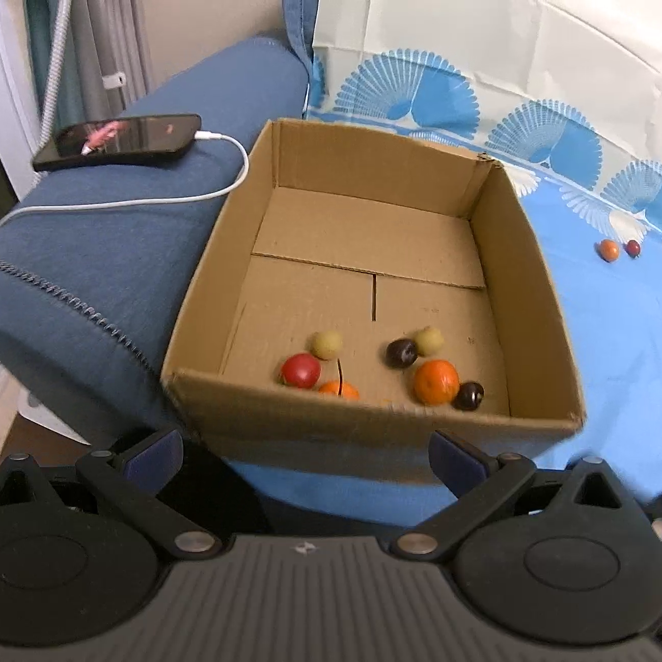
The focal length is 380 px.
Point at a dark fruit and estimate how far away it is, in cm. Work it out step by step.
Pixel: (401, 352)
Endpoints: (385, 353), (417, 353)
Size in the image = 417 - 385 = 32 px
True size: about 2.9 cm
Distance = focal length * true size / size in the image = 380 * 2.9 / 32 = 34.4 cm
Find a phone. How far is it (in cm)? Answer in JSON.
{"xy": [149, 139], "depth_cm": 27.6}
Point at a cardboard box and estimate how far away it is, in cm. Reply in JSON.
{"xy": [370, 235], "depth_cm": 43.2}
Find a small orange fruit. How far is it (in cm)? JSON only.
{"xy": [435, 378], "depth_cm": 29.5}
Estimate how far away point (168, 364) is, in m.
0.212
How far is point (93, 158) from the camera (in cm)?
26.1
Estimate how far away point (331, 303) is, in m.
0.377
